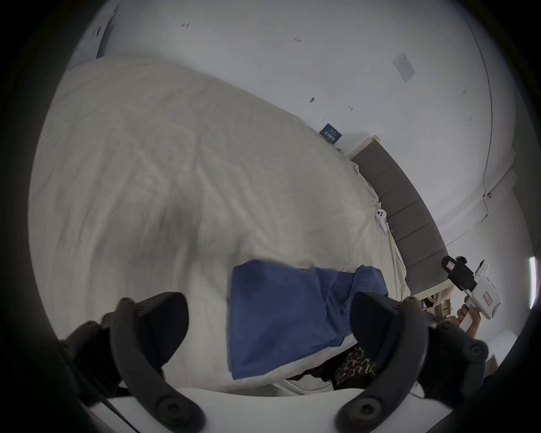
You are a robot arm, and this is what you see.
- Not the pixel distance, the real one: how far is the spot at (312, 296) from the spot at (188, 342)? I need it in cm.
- approx. 20.6cm
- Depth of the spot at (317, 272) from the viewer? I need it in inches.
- approx. 11.3in
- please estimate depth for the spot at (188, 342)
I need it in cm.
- approx. 13.0cm
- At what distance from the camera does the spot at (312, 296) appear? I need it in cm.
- approx. 25.1cm
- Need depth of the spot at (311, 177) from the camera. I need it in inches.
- approx. 20.1in
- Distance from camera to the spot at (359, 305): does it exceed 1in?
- yes
